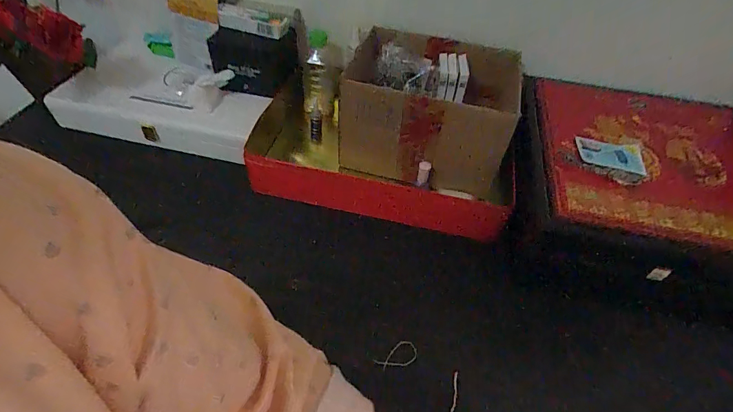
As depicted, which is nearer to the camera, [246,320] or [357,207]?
[246,320]

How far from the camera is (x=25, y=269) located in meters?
0.152

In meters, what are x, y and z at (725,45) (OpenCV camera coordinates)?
(0.644, -0.288, 0.700)

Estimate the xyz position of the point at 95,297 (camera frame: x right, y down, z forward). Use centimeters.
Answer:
(-12.3, 4.1, 17.6)

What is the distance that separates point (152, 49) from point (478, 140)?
0.672 m

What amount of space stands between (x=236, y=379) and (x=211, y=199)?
1.667ft

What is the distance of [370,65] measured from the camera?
71.2 cm

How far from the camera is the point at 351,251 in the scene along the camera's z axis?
699 millimetres

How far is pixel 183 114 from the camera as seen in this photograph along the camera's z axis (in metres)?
0.682

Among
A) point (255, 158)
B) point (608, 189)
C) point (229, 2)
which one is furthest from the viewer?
point (229, 2)

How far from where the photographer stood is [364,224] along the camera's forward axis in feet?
2.152

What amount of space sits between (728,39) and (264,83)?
836mm

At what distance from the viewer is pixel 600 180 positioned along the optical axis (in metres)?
0.532

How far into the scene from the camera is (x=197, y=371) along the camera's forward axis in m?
0.229

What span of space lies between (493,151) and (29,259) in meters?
0.615

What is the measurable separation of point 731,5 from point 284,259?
2.816 feet

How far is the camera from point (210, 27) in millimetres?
687

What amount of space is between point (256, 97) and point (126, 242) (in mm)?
589

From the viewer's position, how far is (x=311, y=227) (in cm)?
68.1

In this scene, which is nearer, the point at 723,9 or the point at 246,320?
the point at 246,320

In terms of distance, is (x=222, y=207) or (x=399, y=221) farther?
(x=222, y=207)

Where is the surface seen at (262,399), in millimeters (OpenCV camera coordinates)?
(-74, 138, 278)

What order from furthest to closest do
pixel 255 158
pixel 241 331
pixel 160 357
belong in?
1. pixel 255 158
2. pixel 241 331
3. pixel 160 357
